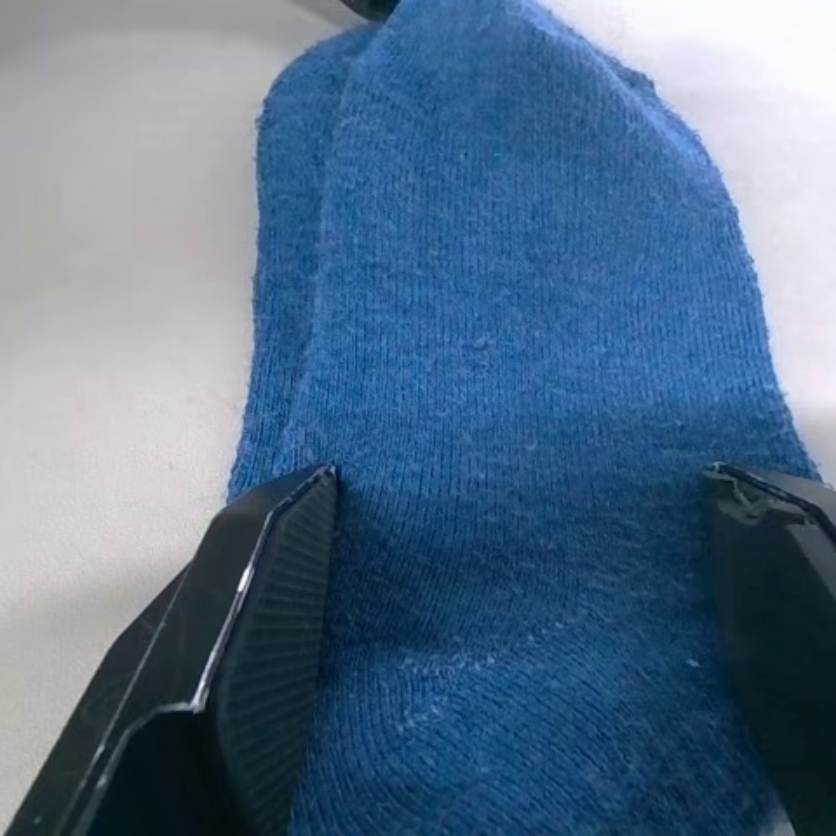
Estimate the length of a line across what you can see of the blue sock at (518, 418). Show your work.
True size ≈ 8.4 cm
Endpoints: (246, 418), (789, 418)
Size in the image = 789 - 246 = 543 px
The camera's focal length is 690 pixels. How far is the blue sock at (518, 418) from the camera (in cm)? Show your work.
Distance from the camera = focal length · true size / size in the image = 690 · 8.4 / 543 = 10.7 cm
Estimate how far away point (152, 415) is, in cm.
11.3
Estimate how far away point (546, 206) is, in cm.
11.8
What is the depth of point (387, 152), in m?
0.120
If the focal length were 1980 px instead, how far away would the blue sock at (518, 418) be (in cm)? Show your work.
Distance from the camera = focal length · true size / size in the image = 1980 · 8.4 / 543 = 30.6 cm
